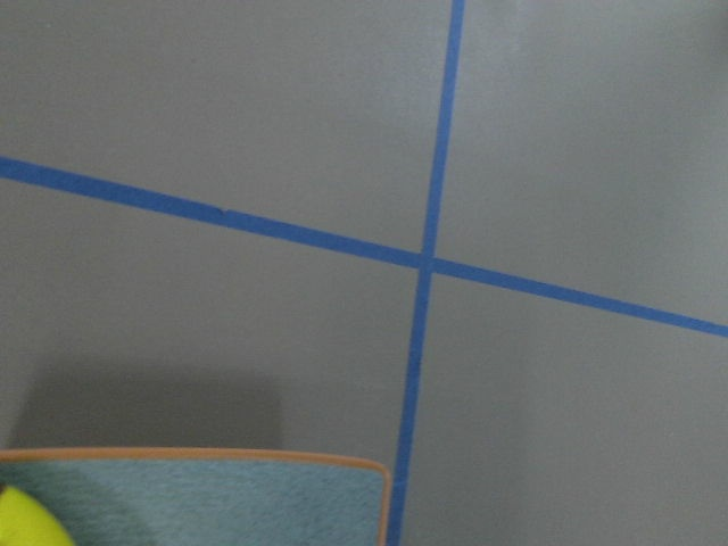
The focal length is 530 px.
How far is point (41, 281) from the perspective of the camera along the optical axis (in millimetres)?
255

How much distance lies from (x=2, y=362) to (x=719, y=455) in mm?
538

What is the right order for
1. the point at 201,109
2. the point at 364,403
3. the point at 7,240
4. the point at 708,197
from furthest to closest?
1. the point at 708,197
2. the point at 364,403
3. the point at 201,109
4. the point at 7,240

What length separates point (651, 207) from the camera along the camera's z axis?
0.448 m

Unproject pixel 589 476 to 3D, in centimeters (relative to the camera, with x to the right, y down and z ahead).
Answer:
(16.8, 15.0, 39.3)

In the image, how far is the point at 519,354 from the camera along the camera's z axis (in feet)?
1.230

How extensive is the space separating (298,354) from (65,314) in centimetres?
12.1

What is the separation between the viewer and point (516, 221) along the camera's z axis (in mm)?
384

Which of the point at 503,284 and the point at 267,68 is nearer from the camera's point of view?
the point at 267,68

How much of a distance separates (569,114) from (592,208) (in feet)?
0.251

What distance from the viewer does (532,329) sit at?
0.382m

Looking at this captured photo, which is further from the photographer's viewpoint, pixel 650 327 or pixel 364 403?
pixel 650 327

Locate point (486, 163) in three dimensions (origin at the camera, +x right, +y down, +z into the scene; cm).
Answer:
(8.7, -8.0, 37.7)

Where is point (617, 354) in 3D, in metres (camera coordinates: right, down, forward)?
(0.200, 0.062, 0.416)

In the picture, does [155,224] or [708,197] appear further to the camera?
[708,197]

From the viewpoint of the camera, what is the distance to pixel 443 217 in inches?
14.06

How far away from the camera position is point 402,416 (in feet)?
1.086

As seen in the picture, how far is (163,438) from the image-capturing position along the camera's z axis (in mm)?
272

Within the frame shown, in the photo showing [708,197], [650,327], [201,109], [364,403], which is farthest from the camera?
[708,197]

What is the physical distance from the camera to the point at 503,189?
38.1 centimetres

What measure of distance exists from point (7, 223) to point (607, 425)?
414mm

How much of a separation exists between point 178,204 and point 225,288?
5.2 cm

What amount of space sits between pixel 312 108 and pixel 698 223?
0.370 meters
